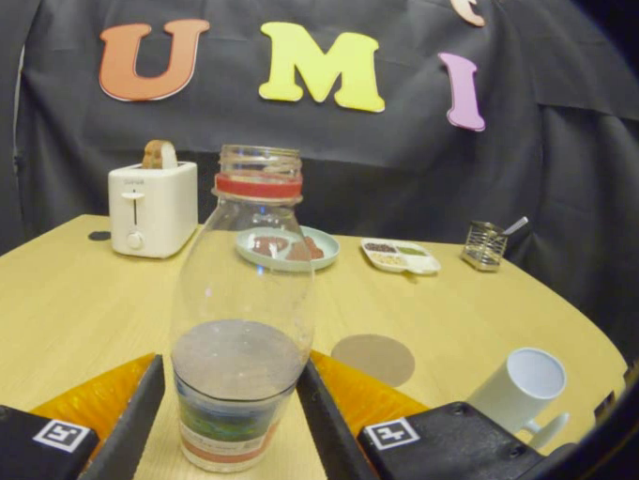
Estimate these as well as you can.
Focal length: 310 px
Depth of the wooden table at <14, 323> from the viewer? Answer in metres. About 0.196 metres
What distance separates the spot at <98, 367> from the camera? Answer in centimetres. About 19.6 centimetres
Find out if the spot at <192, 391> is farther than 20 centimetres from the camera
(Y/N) N
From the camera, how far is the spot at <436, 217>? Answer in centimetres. About 92.1 centimetres
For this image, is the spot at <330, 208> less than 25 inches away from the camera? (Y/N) N
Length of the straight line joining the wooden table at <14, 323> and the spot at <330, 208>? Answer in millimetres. About 738 millimetres
